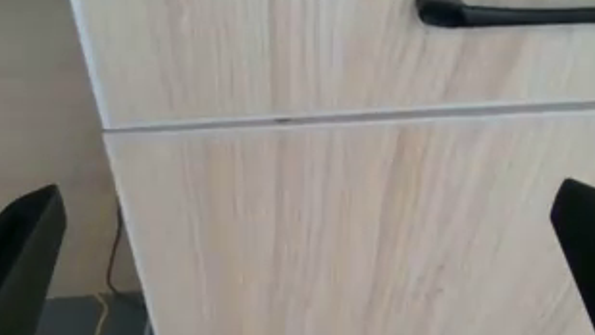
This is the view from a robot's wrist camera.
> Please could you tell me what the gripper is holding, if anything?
Nothing
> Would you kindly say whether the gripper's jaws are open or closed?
The gripper's jaws are open, with a wide gap between them.
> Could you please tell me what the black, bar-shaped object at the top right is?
A handle
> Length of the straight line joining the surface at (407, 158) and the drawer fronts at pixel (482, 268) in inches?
6.0in
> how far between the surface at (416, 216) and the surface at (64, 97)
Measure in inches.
23.4in
